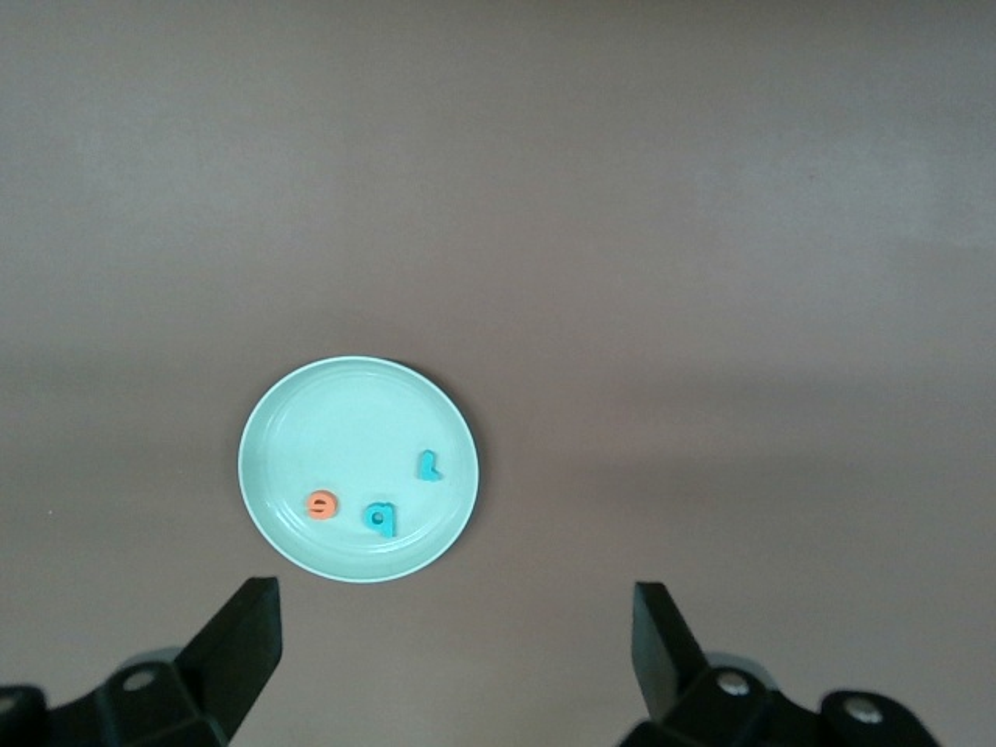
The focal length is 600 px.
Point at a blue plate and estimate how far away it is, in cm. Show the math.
Pixel: (358, 455)
Endpoints: (238, 469), (478, 469)
Size in the image = 478 - 238 = 240 px
Actual size ≈ 20.0 cm
Distance = focal length × actual size / size in the image = 600 × 20.0 / 240 = 50.0 cm
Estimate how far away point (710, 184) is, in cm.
48.2
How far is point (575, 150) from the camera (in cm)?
47.5
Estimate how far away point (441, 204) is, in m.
0.482
